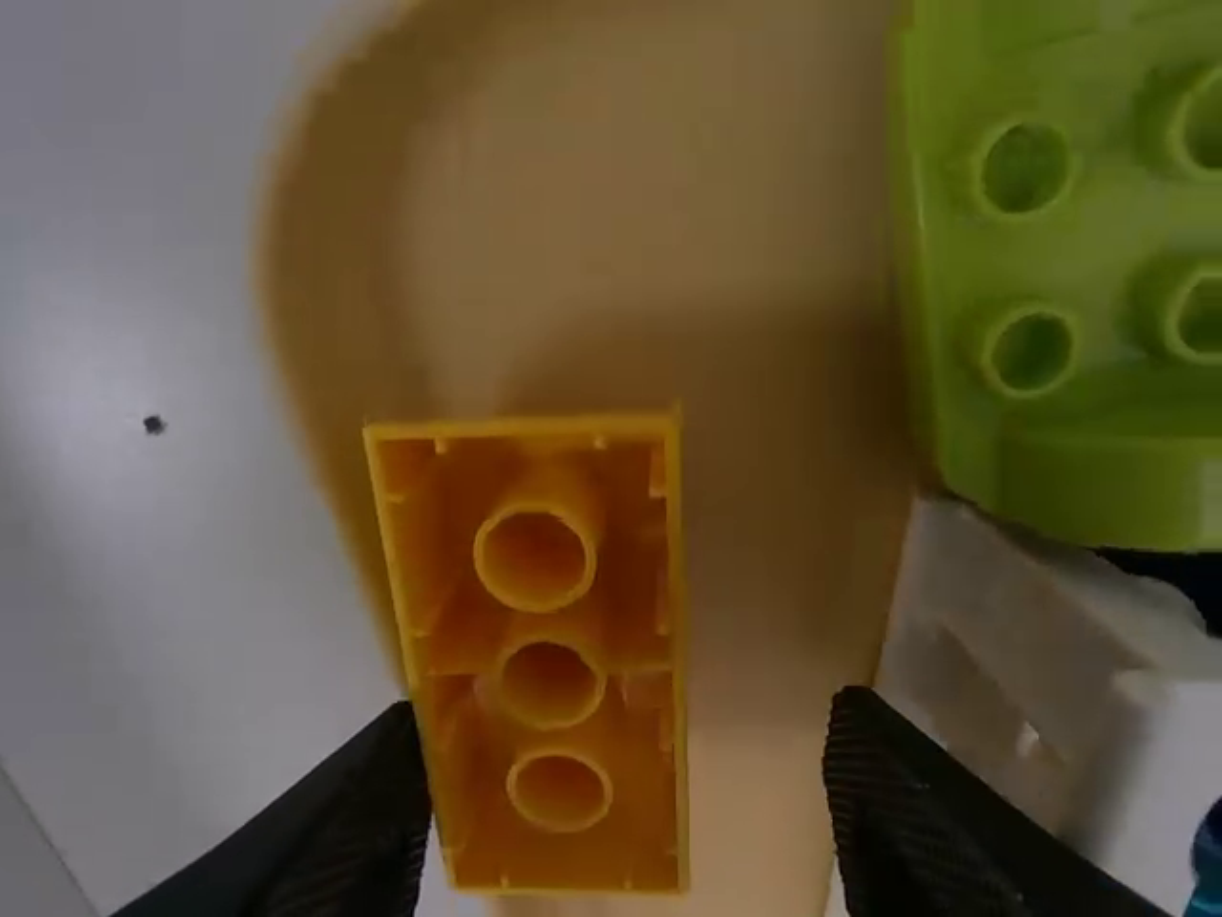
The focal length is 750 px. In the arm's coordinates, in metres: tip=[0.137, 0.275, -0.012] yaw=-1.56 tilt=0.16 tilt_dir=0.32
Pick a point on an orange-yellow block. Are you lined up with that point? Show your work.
Orange-yellow block: at (531, 533)
Spot straight below the gripper: (631, 730)
Gap right in the image ≈ -0.013 m
Gap up in the image ≈ 0.027 m
Image right, in the arm's axes = (cos(yaw), sin(yaw)) = (cos(-1.56), sin(-1.56)) = (0.011, -1.000)
Image up, in the arm's axes = (-sin(yaw), cos(yaw)) = (1.000, 0.011)
Move = gap right · image right + gap up · image up = -0.013 · (0.011, -1.000) + 0.027 · (1.000, 0.011) = (0.027, 0.013) m
Target = tip + move = (0.137, 0.275) + (0.027, 0.013) = (0.164, 0.288) m
Distance to move = √(0.027² + 0.013²) = 0.030 m
Lined up (within 0.02 m)? 0.030 ≥ 0.02, so no
